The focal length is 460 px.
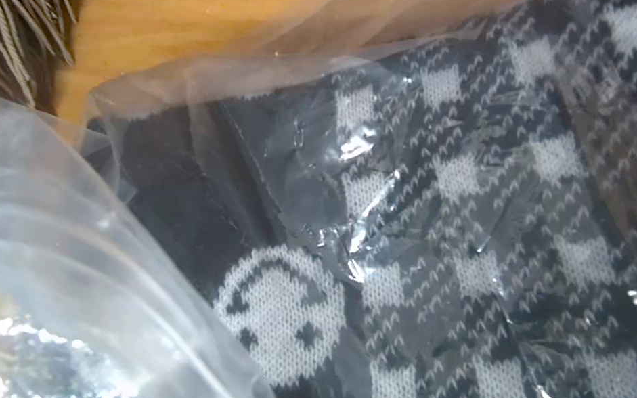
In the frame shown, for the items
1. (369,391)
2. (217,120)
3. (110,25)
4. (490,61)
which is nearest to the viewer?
(369,391)

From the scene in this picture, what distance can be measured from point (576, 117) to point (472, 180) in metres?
0.045

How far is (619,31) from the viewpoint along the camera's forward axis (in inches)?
7.75

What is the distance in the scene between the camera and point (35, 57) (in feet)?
1.129

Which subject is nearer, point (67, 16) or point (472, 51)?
point (472, 51)

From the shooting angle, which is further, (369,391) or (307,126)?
(307,126)

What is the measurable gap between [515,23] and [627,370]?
5.29 inches

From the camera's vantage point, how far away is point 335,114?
0.695ft

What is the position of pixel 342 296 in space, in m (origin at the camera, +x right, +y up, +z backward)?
(0.010, -0.039, -0.193)

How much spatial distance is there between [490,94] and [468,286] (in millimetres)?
76

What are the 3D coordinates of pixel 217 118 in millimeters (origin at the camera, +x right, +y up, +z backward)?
(-51, 37, -225)

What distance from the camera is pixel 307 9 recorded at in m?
0.323

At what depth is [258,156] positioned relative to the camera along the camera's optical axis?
0.216 meters

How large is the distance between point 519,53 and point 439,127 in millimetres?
44

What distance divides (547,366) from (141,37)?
339mm

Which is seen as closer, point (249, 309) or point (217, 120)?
point (249, 309)

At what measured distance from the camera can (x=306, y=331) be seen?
7.56 inches

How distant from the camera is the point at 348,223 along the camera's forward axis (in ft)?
0.654

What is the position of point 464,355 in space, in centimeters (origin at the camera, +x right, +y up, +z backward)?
(5.4, -5.5, -17.7)

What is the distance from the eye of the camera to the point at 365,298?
191 millimetres

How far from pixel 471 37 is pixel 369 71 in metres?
0.045

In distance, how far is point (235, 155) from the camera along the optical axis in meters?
0.218

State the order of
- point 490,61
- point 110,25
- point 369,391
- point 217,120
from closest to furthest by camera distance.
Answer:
1. point 369,391
2. point 490,61
3. point 217,120
4. point 110,25
